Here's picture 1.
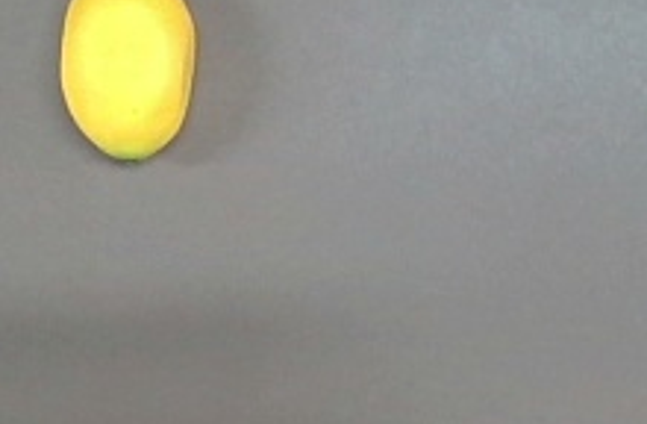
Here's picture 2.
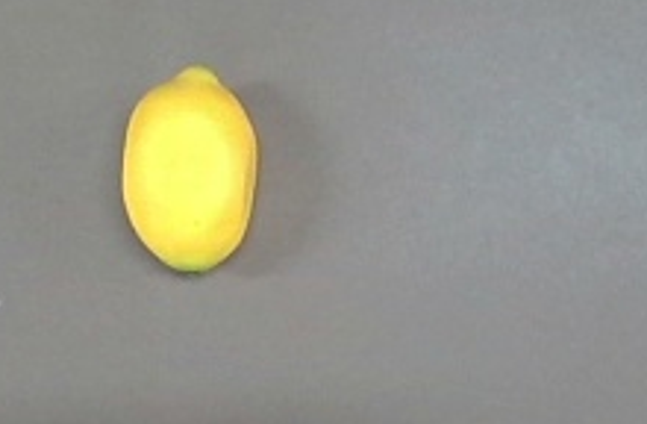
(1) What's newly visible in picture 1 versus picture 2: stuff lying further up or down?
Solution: down
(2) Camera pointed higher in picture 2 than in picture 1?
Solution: yes
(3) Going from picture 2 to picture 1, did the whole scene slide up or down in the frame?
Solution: up
